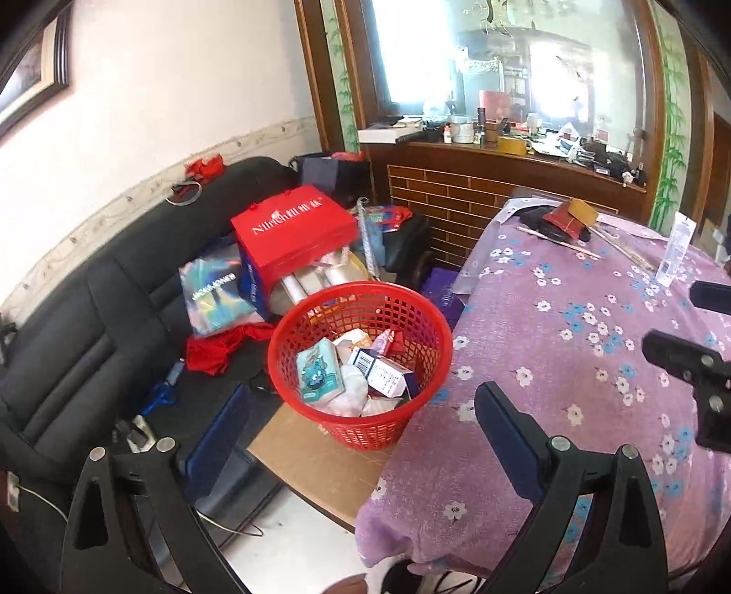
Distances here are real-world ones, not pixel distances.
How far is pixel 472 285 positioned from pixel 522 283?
0.29m

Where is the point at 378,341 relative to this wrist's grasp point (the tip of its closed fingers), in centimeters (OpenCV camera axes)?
(2.2, 1.6, 25.6)

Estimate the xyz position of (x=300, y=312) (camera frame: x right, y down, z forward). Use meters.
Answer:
(-0.080, 0.010, 0.354)

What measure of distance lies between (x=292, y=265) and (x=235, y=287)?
0.19 m

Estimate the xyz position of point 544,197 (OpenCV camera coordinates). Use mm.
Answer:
(530, -311, 654)

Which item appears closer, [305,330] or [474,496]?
[474,496]

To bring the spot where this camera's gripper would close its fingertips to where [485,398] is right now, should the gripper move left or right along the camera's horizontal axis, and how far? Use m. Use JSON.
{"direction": "right", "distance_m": 0.048}

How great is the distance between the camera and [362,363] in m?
0.35

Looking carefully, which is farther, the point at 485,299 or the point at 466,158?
the point at 466,158

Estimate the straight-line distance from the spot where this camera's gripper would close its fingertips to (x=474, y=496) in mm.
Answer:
169

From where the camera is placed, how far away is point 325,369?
312mm

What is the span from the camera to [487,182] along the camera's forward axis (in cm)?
88.4

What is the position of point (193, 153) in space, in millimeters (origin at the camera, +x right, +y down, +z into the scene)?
(-755, -668, 944)

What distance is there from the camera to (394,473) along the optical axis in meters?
0.22

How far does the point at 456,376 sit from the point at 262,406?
0.55m

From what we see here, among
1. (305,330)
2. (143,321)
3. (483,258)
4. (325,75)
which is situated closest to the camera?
(305,330)

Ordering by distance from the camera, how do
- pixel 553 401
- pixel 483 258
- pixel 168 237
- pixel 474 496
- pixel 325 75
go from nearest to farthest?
pixel 474 496 → pixel 553 401 → pixel 483 258 → pixel 168 237 → pixel 325 75

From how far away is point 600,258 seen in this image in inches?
16.30

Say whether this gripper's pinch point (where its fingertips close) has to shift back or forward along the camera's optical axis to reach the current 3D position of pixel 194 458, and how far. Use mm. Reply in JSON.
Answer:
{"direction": "back", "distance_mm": 70}

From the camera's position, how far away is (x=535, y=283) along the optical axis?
0.39 meters

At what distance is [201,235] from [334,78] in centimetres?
101.4

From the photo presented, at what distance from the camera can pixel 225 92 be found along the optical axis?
3.058 feet

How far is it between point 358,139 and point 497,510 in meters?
1.31

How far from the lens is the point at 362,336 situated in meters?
0.40

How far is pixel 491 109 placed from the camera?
5.240ft

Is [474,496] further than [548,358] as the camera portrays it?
No

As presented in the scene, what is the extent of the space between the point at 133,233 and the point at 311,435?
3.031 feet
